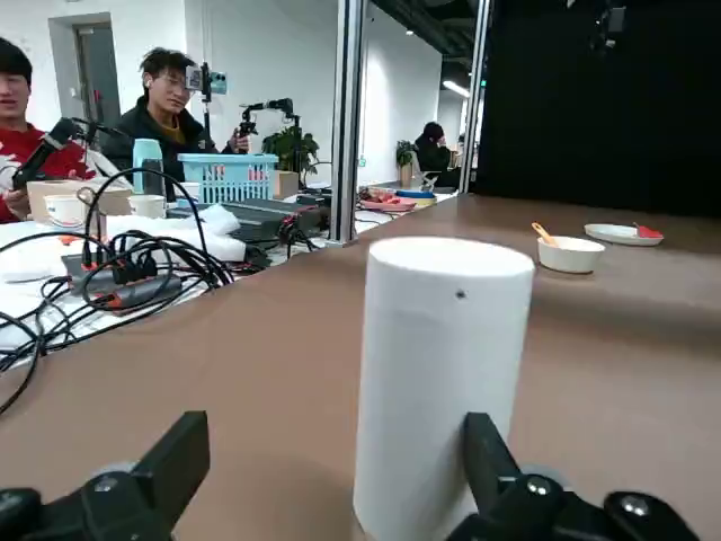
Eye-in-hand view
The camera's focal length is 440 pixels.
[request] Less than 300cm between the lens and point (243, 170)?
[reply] Yes
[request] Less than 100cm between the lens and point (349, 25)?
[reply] Yes
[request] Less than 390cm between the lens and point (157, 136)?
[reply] Yes
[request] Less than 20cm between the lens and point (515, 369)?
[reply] Yes
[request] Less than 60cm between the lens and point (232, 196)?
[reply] No
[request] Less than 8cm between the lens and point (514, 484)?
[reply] No
